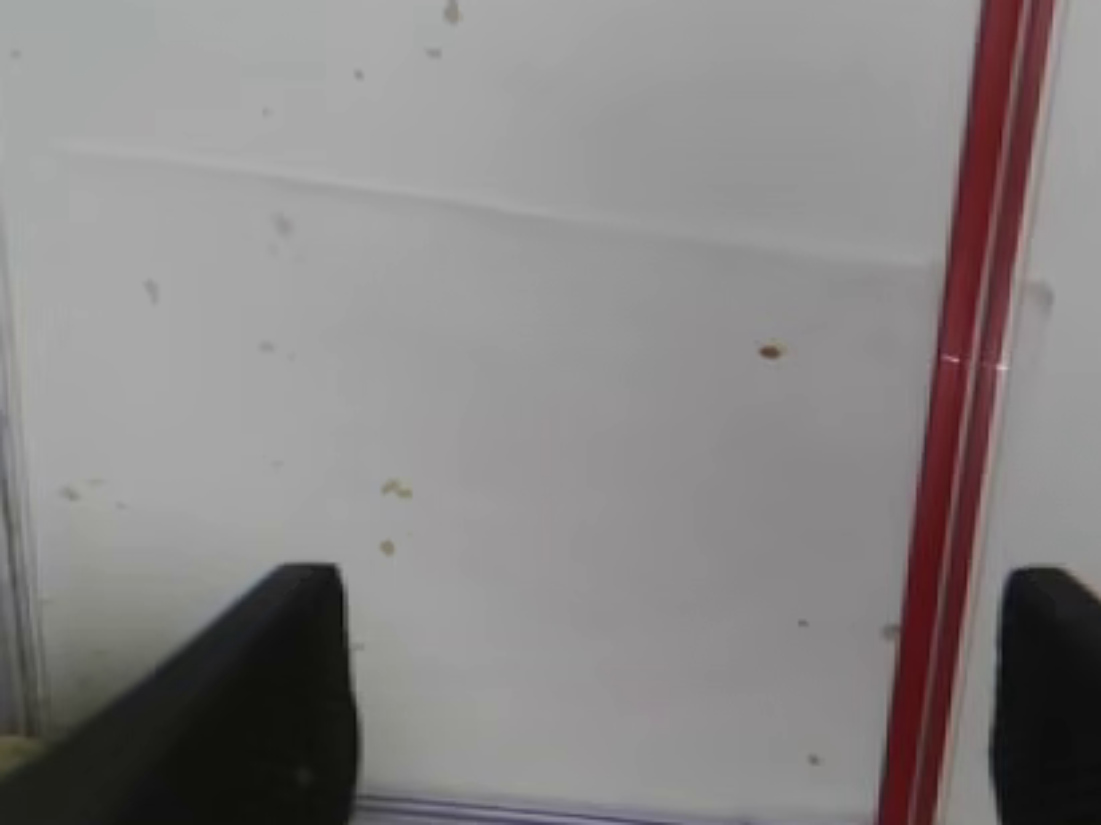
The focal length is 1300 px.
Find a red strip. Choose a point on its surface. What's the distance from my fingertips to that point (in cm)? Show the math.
Where the fingertips would meet: at (675, 669), depth ≈ 11.9 cm
Red strip: at (957, 435), depth ≈ 21.3 cm
Forward = object depth - fingertip depth = 21.3 - 11.9 = 9.4 cm
Right of the fingertips ≈ 4.6 cm
Down from the fingertips ≈ -1.2 cm
Total distance = sqrt(forward^2 + right^2 + down^2) = sqrt(9.4^2 + 4.6^2 + (-1.2)^2) = 10.5 cm
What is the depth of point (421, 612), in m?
0.23
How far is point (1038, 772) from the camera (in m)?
0.11
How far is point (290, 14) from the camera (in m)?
0.20
